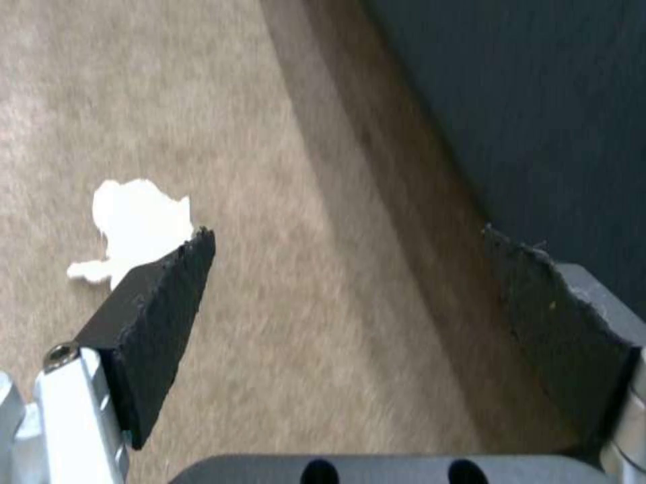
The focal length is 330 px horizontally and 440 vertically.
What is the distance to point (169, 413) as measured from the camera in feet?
0.872

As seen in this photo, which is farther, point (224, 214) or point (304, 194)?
point (304, 194)

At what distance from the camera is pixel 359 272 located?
1.447 ft

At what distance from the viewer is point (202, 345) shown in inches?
11.93

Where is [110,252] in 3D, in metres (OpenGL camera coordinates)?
(-0.191, -0.006, -0.292)

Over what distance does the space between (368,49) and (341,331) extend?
1.954 feet

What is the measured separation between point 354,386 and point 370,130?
39.4cm

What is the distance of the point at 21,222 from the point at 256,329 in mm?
213

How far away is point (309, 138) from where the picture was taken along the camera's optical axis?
0.531m

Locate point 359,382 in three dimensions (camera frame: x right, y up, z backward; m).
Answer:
(0.040, -0.118, -0.369)

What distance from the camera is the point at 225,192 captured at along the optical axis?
0.399 m

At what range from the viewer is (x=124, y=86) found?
400mm

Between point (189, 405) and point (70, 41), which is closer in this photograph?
point (189, 405)

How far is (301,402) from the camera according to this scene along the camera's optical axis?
0.325 m

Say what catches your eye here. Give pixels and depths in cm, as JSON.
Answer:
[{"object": "tissue", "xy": [134, 224], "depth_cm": 30.9}]

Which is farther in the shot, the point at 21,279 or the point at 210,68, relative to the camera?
the point at 210,68

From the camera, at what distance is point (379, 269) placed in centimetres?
46.1

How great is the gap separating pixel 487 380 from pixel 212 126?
0.464 m
